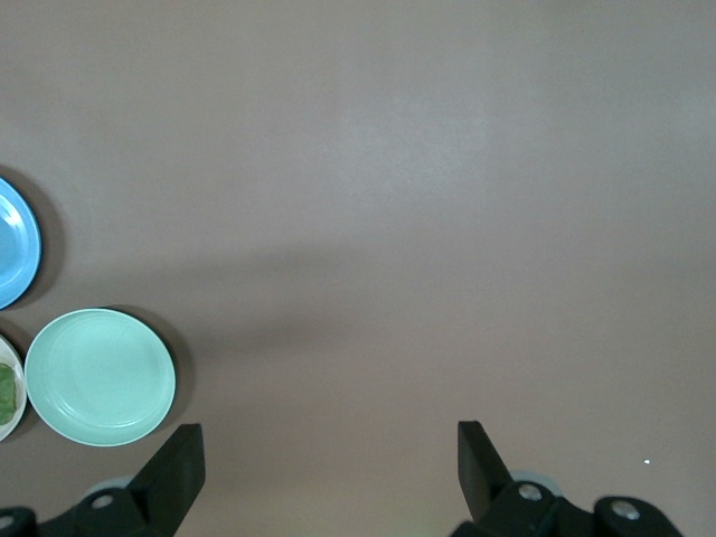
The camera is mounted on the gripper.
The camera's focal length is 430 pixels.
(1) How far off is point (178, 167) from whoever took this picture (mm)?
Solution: 562
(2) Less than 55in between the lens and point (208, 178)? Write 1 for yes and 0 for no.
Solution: 1
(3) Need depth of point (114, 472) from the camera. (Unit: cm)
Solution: 63.1
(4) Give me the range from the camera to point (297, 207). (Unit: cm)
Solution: 57.8
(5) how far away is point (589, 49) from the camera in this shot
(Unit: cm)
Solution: 55.9
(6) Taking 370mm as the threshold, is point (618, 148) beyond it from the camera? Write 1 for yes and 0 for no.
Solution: 1
